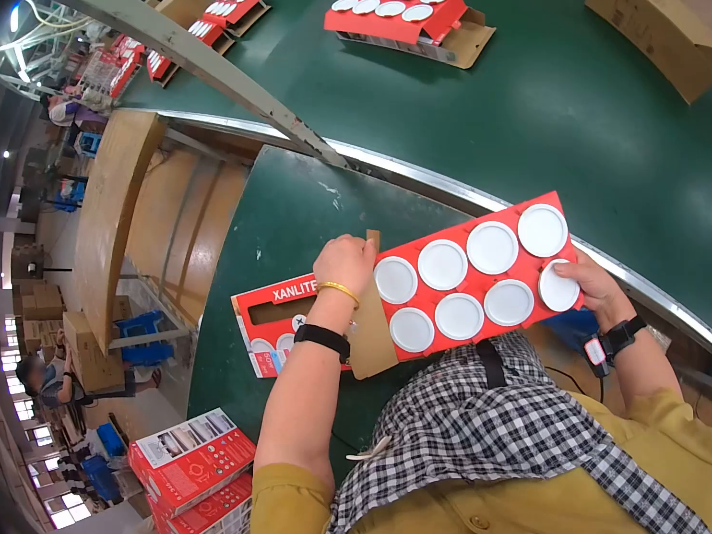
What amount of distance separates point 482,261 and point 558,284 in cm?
11.7

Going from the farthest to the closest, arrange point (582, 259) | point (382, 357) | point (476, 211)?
point (476, 211) > point (382, 357) > point (582, 259)

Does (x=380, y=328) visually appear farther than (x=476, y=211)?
No

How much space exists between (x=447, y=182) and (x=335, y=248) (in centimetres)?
27.8

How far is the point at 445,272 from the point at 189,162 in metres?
2.038

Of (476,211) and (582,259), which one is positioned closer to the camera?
(582,259)

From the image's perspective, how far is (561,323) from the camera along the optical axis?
829mm

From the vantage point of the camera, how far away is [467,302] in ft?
1.315

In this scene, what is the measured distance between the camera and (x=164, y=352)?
1.873 metres

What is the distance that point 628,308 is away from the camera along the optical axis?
0.276 m

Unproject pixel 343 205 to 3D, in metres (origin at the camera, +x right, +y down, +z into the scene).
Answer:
(-0.027, -0.123, 0.580)

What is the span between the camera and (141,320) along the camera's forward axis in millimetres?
1866

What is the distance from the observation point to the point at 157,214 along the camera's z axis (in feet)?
6.678

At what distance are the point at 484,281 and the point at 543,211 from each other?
13.1cm

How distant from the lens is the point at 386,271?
1.475 ft

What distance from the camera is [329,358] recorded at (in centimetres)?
32.4

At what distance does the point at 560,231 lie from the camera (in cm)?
32.8

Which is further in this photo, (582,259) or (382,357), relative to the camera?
(382,357)

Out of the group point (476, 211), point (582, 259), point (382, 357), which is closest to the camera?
point (582, 259)

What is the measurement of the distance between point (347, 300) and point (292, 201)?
0.345m

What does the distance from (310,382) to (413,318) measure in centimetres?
20.2

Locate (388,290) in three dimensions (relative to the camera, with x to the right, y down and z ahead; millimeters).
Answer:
(49, 36, 451)

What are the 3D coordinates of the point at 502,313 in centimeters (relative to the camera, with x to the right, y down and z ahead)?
(20.8, 6.6, 37.8)
